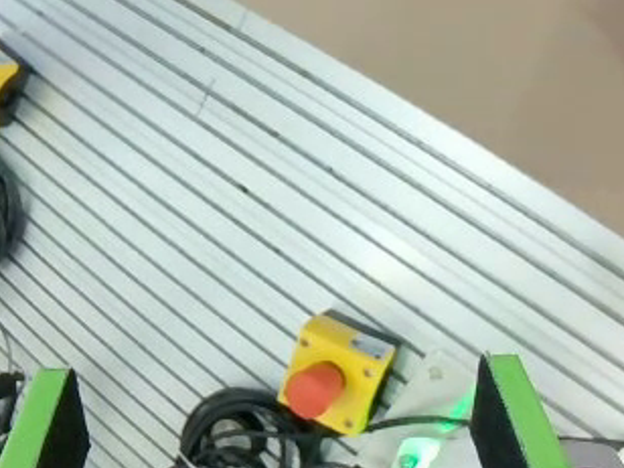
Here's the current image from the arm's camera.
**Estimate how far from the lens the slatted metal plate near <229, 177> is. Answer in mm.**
664

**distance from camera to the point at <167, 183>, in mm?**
695

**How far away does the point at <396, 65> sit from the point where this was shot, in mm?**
441

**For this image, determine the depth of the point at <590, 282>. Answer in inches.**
21.4

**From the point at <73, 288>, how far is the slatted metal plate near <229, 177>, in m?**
0.243

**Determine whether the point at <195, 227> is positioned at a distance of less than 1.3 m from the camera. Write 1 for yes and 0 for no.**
1

